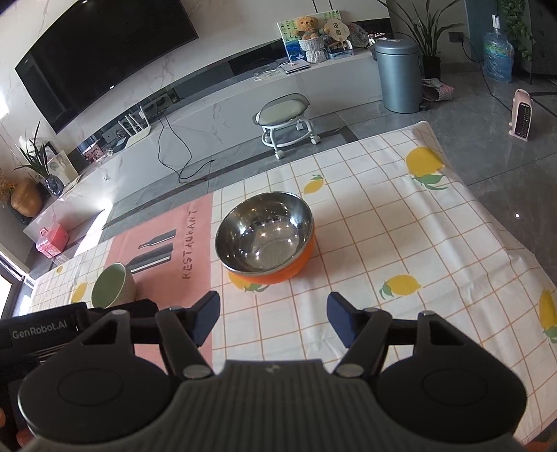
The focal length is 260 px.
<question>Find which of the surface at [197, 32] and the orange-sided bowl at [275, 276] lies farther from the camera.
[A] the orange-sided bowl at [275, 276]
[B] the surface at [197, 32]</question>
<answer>B</answer>
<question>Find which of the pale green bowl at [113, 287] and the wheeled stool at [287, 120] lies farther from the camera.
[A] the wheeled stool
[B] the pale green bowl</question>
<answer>A</answer>
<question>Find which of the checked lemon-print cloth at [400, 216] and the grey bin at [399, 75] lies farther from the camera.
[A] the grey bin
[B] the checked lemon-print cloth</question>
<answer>A</answer>
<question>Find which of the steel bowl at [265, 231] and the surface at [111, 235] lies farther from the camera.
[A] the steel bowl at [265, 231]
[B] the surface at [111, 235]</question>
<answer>B</answer>
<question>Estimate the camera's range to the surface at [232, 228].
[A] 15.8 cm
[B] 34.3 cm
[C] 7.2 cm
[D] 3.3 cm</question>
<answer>B</answer>
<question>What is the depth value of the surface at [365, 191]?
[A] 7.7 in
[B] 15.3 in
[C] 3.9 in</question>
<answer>B</answer>
